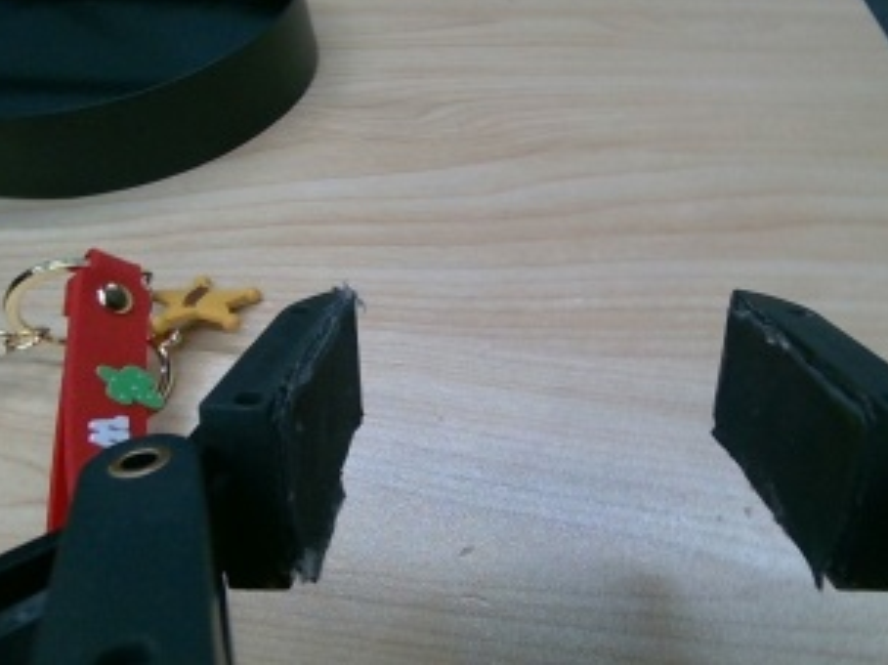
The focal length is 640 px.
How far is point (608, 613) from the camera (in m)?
0.118
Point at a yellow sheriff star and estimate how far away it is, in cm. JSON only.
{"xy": [197, 306], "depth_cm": 16.1}
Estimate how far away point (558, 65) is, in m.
0.252
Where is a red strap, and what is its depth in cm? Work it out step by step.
Pixel: (106, 399)
Endpoints: (64, 388), (160, 396)
Size in the image = √((160 - 64)² + (396 - 388)²) = 96 px
Actual size ≈ 1.9 cm
Depth = focal length × actual size / size in the image = 640 × 1.9 / 96 = 12.7 cm
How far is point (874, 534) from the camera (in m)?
0.071
